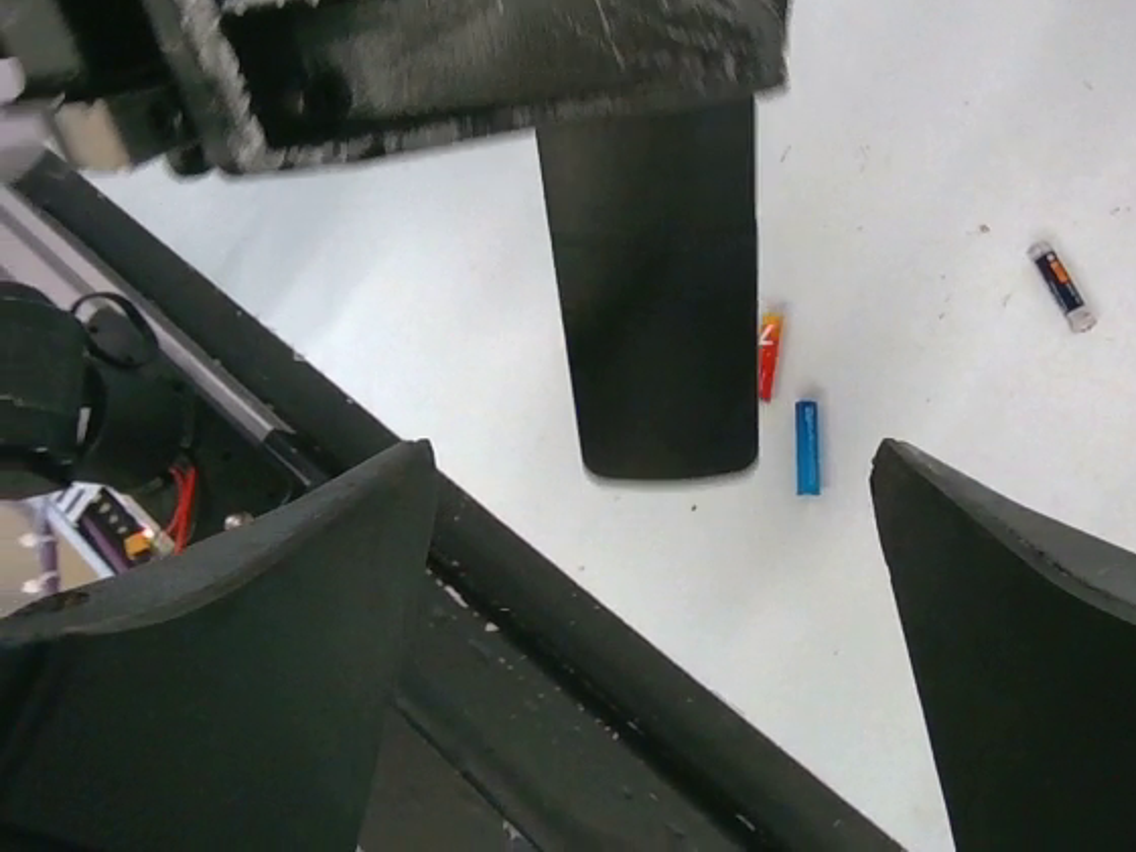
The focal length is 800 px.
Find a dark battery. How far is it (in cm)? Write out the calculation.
Location: (1080, 315)
Opposite edges: (1037, 243), (1087, 329)
Size in the image = √((1087 - 1037)² + (329 - 243)²) = 99 px
True size ≈ 4.5 cm
Depth = focal length × true size / size in the image = 800 × 4.5 / 99 = 36.4 cm
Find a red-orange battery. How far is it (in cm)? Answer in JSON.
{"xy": [773, 323], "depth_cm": 38.2}
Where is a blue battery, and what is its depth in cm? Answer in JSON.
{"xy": [804, 414], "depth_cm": 36.7}
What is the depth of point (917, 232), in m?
0.38
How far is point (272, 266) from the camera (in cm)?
47.9
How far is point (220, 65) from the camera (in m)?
0.11
